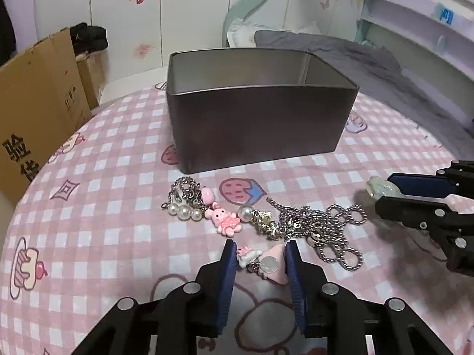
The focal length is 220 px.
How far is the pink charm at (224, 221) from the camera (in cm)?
14.7
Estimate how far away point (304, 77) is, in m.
0.22
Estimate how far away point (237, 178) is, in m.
0.16
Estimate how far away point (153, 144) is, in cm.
17.7
